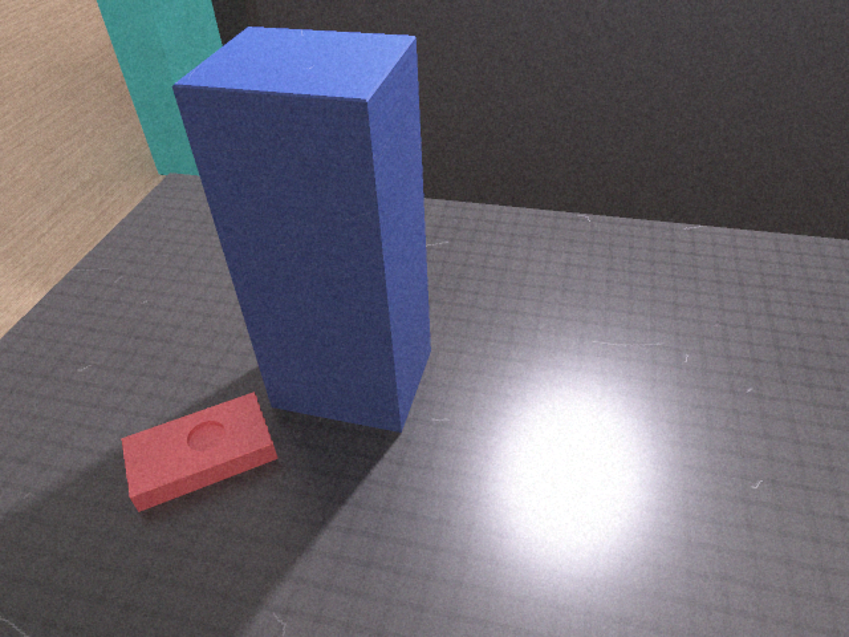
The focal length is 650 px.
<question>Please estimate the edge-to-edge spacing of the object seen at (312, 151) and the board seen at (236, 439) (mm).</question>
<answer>6 mm</answer>
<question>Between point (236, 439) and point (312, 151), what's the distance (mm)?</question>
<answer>165 mm</answer>
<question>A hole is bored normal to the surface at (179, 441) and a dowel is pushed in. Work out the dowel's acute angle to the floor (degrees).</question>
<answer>89 deg</answer>
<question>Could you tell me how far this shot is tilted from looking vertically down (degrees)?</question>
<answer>47 deg</answer>
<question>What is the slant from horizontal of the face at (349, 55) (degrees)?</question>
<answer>0 deg</answer>
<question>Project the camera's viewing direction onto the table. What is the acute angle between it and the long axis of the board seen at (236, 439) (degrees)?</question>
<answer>67 deg</answer>
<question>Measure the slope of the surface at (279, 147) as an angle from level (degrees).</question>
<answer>90 deg</answer>
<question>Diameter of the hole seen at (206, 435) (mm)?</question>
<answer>20 mm</answer>
